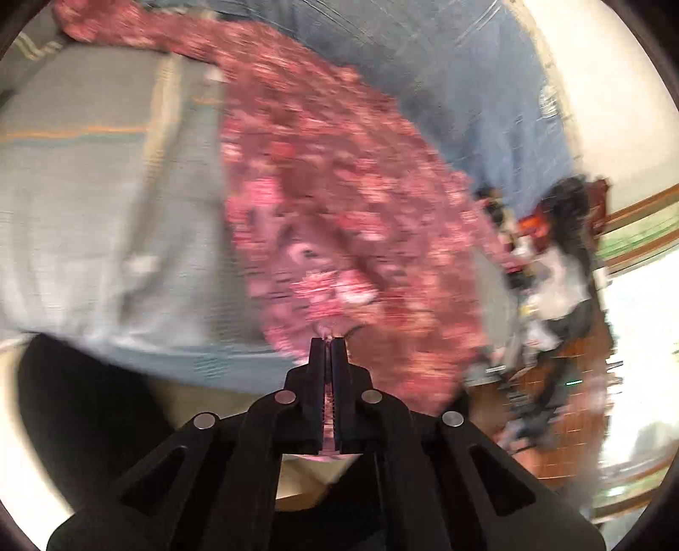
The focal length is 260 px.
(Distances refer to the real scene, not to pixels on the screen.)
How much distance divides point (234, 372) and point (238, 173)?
0.477 feet

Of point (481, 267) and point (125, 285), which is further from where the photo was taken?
point (481, 267)

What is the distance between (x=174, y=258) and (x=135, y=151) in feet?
0.28

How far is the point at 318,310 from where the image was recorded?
0.19m

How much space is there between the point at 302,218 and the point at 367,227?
6.4cm

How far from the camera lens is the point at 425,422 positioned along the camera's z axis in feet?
0.22

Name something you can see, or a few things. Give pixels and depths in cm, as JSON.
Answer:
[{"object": "clutter", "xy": [548, 263], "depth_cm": 54.9}]

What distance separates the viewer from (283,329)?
0.18 m

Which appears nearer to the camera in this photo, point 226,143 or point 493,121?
point 226,143

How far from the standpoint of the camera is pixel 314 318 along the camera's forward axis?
0.631 feet

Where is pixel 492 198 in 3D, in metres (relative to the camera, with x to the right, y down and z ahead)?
(0.478, -0.236, 0.630)

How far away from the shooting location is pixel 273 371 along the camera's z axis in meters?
0.19

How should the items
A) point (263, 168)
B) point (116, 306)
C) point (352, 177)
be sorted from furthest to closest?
1. point (352, 177)
2. point (263, 168)
3. point (116, 306)

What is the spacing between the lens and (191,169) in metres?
0.15

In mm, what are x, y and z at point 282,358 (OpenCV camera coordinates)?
(-34, 59, 187)

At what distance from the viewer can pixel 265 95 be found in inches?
7.77

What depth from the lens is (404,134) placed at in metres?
0.40

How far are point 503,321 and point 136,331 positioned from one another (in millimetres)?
648
